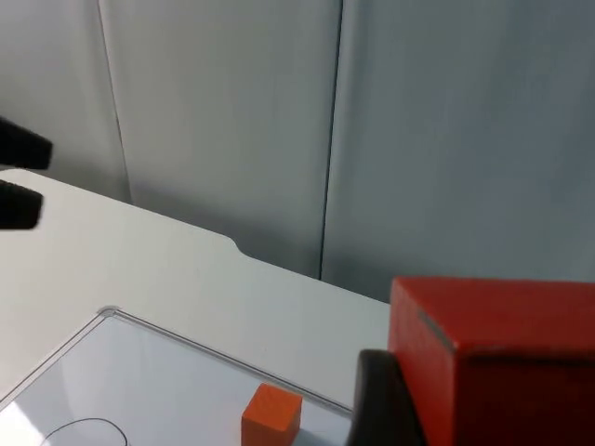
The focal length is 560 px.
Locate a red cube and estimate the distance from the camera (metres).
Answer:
[493,353], 0.074 metres

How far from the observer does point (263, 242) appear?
96.6cm

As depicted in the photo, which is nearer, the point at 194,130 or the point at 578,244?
the point at 578,244

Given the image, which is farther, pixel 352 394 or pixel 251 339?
pixel 251 339

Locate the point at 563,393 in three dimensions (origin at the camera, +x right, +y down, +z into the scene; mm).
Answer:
(34, 20, 74)

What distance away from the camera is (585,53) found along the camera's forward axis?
59.3 centimetres

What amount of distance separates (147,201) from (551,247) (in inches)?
27.31

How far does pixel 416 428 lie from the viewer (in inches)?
3.32

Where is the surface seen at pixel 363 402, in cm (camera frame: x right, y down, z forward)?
(1.1, 2.7, 9.2)

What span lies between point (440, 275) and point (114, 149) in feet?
2.003

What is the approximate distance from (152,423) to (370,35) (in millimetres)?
518

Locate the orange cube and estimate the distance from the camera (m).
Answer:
(271, 414), 0.584 m

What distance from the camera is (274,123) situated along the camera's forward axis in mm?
825

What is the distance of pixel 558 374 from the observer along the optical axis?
73mm

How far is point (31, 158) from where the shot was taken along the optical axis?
413mm

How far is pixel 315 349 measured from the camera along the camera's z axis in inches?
29.07

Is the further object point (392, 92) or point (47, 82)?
point (47, 82)

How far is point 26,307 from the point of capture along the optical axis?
784 millimetres

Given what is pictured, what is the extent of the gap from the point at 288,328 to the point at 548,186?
0.373m
